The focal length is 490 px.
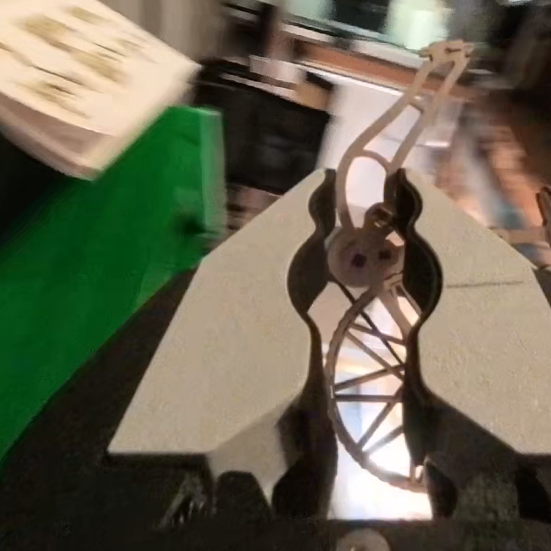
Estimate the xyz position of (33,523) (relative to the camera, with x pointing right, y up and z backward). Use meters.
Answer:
(-0.026, -0.027, -0.067)

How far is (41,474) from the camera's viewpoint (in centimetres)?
7.2

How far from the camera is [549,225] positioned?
13.7 cm

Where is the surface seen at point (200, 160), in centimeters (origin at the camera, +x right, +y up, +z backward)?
(-5.8, 10.1, -42.5)

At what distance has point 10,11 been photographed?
0.908 ft

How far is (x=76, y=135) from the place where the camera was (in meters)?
0.241

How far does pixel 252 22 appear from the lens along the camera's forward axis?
2.267 meters

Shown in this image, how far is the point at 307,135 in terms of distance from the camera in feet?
6.942

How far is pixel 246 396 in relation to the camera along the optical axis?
7.6cm

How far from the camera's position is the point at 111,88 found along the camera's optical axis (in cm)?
27.6

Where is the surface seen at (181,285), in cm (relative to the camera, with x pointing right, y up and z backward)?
(-1.6, -0.1, -9.8)

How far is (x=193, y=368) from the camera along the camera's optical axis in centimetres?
8.2
